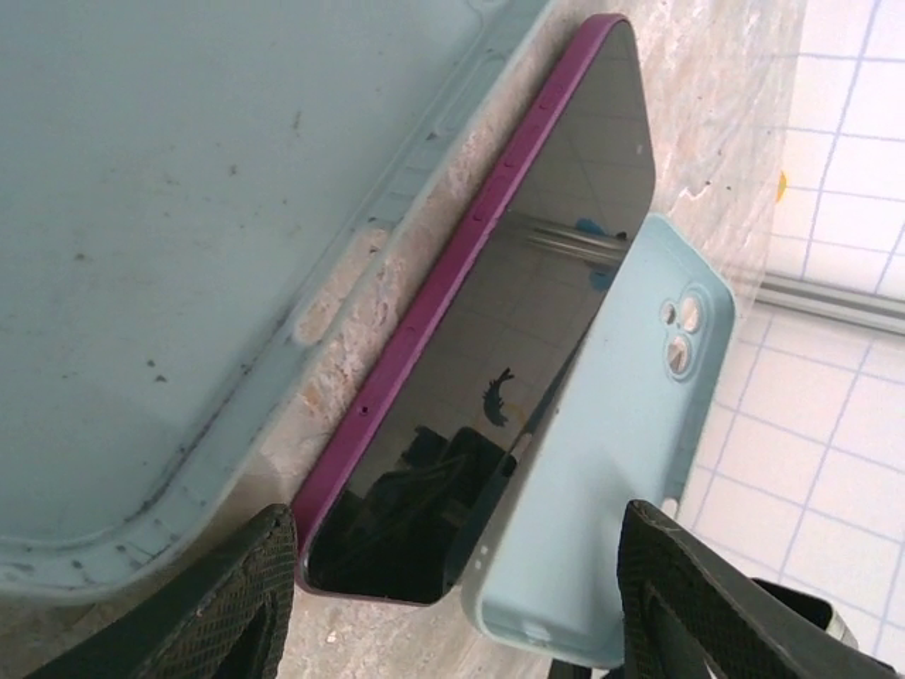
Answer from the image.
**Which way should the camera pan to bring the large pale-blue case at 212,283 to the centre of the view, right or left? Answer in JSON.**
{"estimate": "left"}

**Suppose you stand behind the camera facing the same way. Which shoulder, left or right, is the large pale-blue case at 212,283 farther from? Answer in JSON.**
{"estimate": "right"}

